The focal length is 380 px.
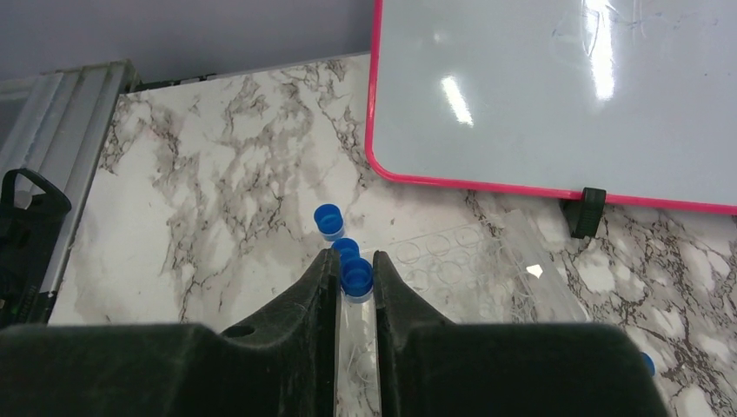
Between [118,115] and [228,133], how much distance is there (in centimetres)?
12.1

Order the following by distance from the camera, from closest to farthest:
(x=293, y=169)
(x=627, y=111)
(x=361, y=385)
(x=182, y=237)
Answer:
(x=361, y=385), (x=627, y=111), (x=182, y=237), (x=293, y=169)

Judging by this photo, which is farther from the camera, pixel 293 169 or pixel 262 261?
pixel 293 169

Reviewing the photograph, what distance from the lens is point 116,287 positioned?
25.6 centimetres

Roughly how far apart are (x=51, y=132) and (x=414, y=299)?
42.0cm

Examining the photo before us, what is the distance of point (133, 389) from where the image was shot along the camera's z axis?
0.030m

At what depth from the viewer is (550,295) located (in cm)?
23.8

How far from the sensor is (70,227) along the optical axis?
288 millimetres

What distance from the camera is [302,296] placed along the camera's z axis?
0.095 m

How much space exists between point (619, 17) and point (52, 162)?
454 millimetres

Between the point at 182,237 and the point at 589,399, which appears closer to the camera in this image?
the point at 589,399

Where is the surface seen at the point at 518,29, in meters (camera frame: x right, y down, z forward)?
(0.095, -0.117, 0.241)

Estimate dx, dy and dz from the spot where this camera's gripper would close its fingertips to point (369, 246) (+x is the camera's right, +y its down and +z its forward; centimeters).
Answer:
(0.5, 0.6, 11.6)

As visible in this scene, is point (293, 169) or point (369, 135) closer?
point (369, 135)

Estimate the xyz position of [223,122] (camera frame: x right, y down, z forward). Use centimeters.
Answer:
(-13.7, -8.2, 35.1)

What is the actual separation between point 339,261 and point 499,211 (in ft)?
0.591

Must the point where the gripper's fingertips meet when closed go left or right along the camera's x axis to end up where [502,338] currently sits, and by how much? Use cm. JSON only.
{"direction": "right", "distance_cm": 1.7}

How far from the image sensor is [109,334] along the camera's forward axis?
0.034 m

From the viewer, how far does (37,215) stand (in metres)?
0.281

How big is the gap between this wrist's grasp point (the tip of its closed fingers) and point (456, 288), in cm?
11.6

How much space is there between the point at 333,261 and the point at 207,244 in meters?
0.179

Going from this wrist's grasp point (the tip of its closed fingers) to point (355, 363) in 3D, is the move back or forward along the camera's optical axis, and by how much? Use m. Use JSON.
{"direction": "forward", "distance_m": 0.070}

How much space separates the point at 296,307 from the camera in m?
0.089

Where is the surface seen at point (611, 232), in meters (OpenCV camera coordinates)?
(0.169, 0.015, 0.262)

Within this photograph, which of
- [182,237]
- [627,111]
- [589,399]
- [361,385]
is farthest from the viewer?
[182,237]

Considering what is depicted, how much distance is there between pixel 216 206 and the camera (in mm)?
294
